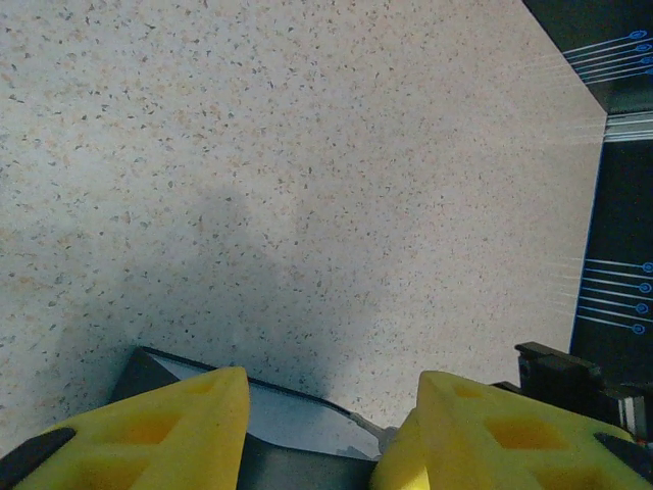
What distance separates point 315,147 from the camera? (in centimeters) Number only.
28.1

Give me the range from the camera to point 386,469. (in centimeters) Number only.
15.7

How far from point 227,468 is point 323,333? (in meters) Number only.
0.232

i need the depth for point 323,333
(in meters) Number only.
0.307

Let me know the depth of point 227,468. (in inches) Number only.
3.0

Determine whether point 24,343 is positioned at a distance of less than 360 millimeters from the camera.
yes

